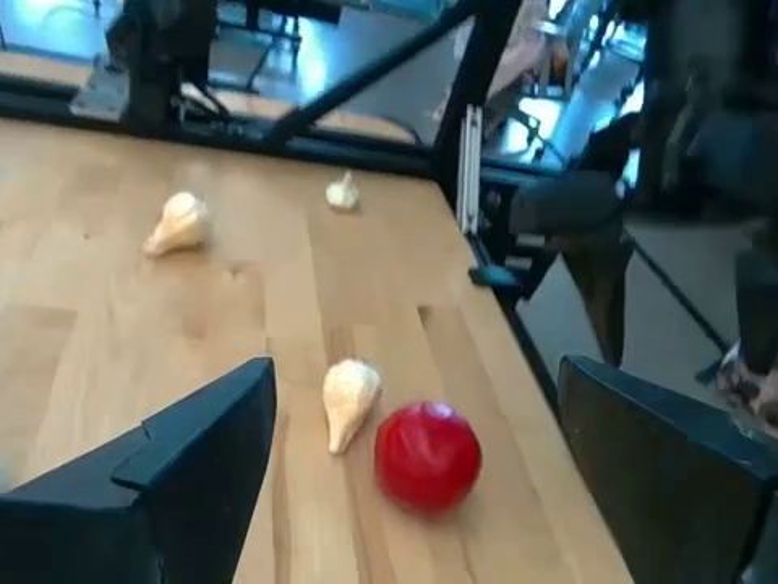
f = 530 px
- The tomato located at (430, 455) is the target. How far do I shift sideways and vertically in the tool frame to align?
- The alignment correction needed for the tomato located at (430, 455) in the tool frame is 27 millimeters to the right and 139 millimeters down.
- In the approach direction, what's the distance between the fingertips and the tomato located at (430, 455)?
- Measured along the approach axis, the fingertips are short of the tomato located at (430, 455) by 165 millimeters.
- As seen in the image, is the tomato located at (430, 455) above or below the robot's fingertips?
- The tomato located at (430, 455) appears below the robot's fingertips in the image.
